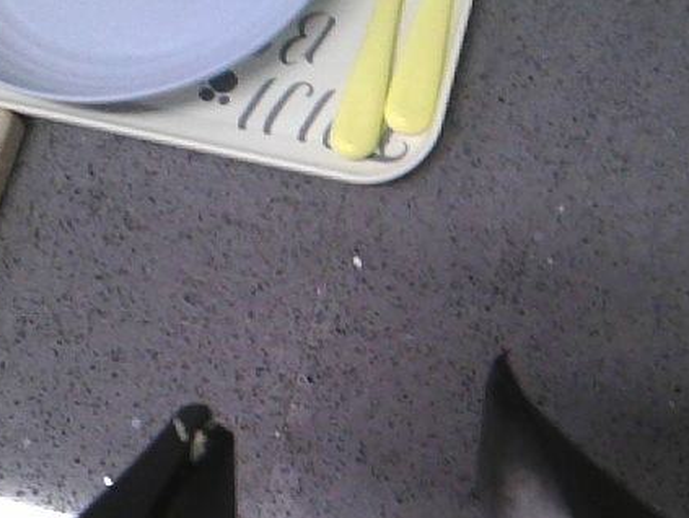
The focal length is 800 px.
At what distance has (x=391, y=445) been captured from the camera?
0.334m

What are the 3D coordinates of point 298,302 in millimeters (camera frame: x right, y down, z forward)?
(-20, 19, 352)

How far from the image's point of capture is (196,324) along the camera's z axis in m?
0.352

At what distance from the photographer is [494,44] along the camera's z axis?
0.377 m

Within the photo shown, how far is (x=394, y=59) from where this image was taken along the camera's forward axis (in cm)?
37.0

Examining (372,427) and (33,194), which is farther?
(33,194)

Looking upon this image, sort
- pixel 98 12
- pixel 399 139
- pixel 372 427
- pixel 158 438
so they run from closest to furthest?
pixel 158 438 < pixel 372 427 < pixel 399 139 < pixel 98 12

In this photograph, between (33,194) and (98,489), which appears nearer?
(98,489)

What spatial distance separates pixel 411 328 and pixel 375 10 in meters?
0.152

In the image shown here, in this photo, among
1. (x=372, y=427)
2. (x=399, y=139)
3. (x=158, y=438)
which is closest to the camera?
(x=158, y=438)

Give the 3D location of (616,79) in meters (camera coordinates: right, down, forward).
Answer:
(0.125, -0.083, 0.369)

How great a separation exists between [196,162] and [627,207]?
195 millimetres

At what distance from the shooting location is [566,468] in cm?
9.1

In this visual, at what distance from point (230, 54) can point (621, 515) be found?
323mm

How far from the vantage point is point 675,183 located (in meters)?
0.355

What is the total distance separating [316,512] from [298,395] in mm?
47

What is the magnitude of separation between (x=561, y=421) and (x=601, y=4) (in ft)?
0.640

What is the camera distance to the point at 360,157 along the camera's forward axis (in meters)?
0.358

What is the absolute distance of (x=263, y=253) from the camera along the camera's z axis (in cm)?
35.8

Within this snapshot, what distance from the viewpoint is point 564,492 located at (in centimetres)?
8.6

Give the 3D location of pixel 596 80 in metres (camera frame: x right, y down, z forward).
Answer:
(0.116, -0.082, 0.369)

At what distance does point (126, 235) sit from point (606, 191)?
21.6 cm

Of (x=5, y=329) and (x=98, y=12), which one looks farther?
(x=98, y=12)
